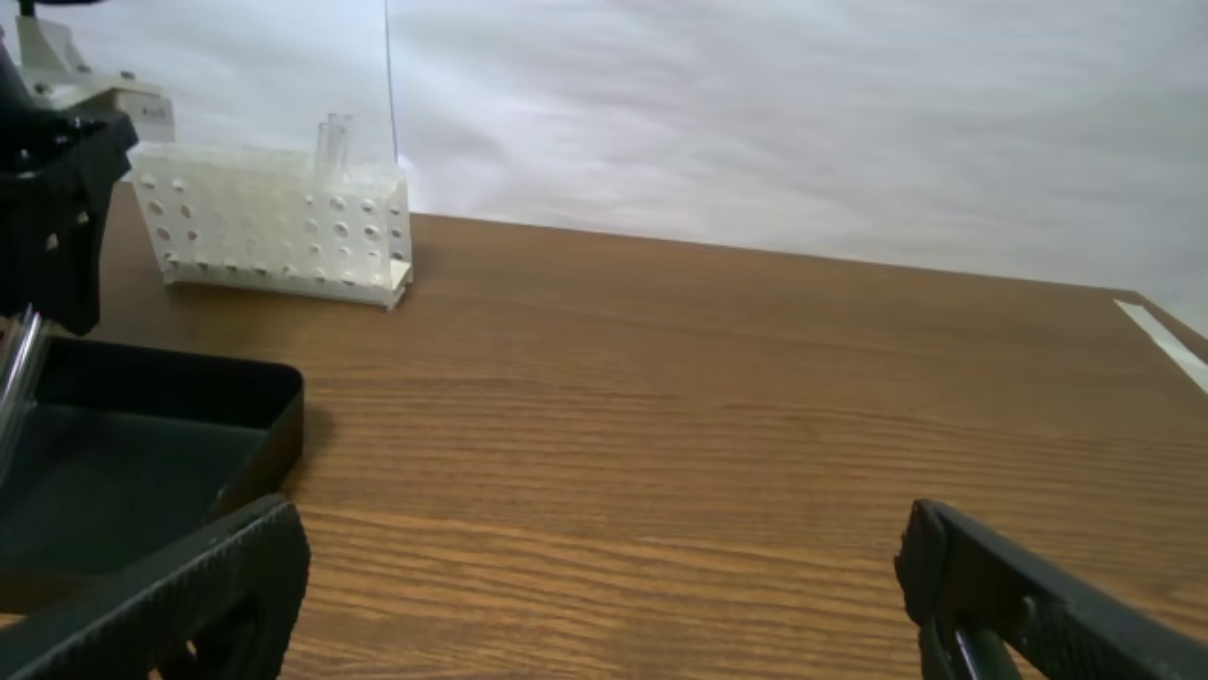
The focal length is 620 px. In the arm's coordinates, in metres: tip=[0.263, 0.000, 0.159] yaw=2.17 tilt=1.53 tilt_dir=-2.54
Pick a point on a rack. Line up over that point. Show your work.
Rack: at (284, 231)
Where the gripper would land: below the image
Error right in the image ≈ -0.229 m
Error up in the image ≈ 0.355 m
Image right, in the arm's axes = (cos(yaw), sin(yaw)) = (cos(2.17), sin(2.17)) = (-0.564, 0.826)
Image up, in the arm's axes = (-sin(yaw), cos(yaw)) = (-0.826, -0.564)
Move = error right × image right + error up × image up = -0.229 × (-0.564, 0.826) + 0.355 × (-0.826, -0.564) = (-0.164, -0.389) m
Goal = tip + move = (0.263, 0.000) + (-0.164, -0.389) = (0.099, -0.389) m
Length of the move = √((-0.164)² + (-0.389)²) = 0.422 m
Lined up before the move (within 0.02 m)? 0.422 ≥ 0.02, so no
